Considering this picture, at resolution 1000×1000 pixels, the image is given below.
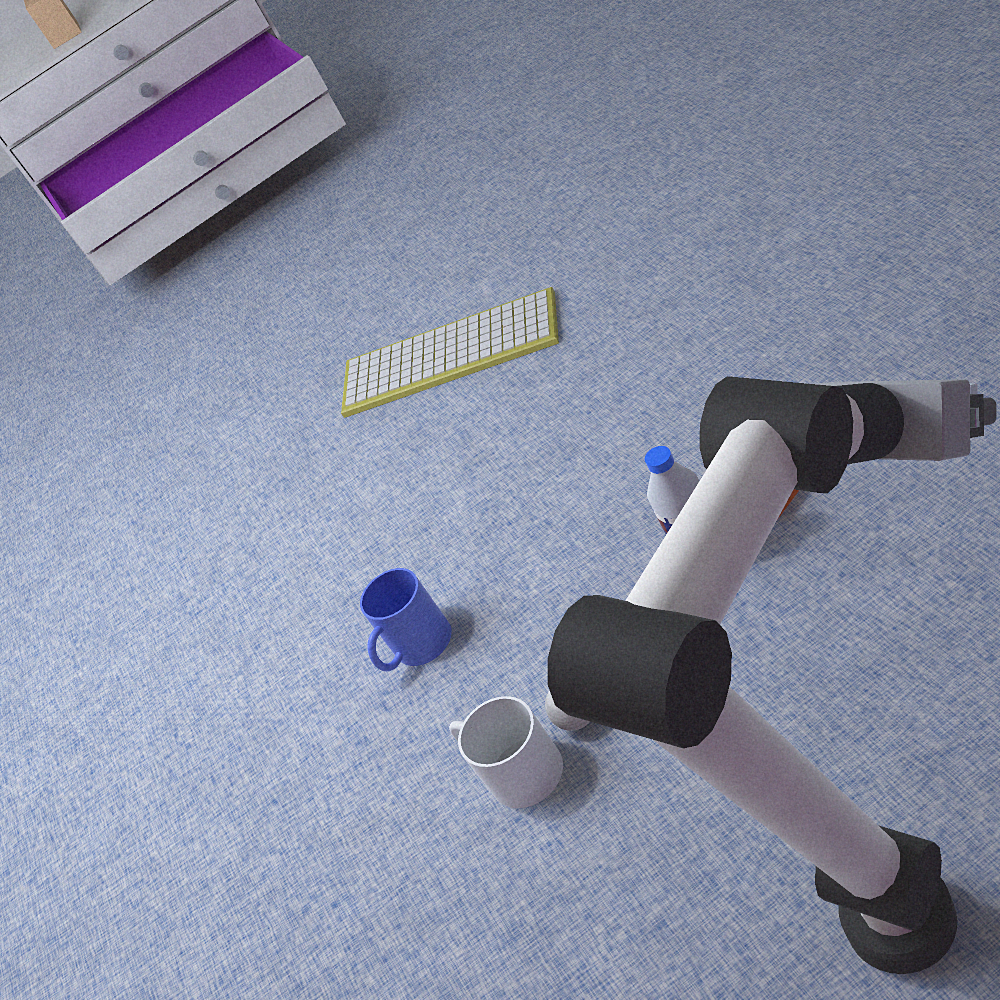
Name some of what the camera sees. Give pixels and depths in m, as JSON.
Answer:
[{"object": "keyboard", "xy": [450, 352], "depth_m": 2.070}]

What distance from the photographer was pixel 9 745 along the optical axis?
1894 millimetres

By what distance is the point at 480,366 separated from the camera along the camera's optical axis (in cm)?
202.8

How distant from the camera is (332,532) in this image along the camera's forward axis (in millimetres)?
1921

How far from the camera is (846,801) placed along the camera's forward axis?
3.346 feet

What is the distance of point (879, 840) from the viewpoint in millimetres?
1074

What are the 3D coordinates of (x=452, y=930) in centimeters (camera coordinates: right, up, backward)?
(-4.9, -44.7, -140.3)

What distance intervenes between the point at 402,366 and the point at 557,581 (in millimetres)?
566

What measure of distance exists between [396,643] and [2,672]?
72.1 cm

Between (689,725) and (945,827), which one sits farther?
(945,827)

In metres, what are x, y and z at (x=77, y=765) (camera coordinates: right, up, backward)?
(-0.566, -0.356, -1.809)

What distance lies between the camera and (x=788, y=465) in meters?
0.91

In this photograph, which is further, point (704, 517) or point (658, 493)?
point (658, 493)

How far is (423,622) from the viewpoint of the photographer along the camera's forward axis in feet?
5.38

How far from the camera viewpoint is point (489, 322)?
2.08 m

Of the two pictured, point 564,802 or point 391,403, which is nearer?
point 564,802

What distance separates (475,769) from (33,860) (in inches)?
25.95

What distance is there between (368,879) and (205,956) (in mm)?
207
